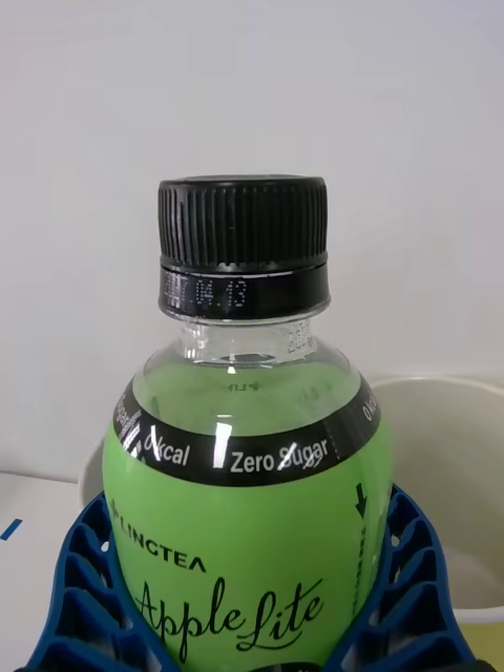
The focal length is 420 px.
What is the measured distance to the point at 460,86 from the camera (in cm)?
27.1

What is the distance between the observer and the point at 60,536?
62.2 centimetres

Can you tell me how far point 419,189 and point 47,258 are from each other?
1.184ft

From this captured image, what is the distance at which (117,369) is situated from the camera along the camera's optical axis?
497 mm

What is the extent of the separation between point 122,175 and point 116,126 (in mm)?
40

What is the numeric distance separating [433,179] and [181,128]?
0.199 metres

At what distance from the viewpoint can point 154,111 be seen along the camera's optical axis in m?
0.330

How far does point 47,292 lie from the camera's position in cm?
45.3

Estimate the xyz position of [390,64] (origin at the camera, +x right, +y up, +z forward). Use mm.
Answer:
(96, 185, 275)

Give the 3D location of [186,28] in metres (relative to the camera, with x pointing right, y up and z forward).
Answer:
(-0.044, 0.224, 0.294)

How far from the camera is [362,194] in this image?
31.5 centimetres

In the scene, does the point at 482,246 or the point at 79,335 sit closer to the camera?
the point at 482,246

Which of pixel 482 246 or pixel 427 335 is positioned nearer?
pixel 482 246

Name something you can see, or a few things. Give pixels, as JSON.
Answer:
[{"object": "bottle", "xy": [249, 504]}]

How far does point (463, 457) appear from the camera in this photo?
15.28 inches

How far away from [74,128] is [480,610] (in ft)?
1.471

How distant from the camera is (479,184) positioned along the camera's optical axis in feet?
0.958

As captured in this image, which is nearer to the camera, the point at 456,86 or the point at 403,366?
the point at 456,86
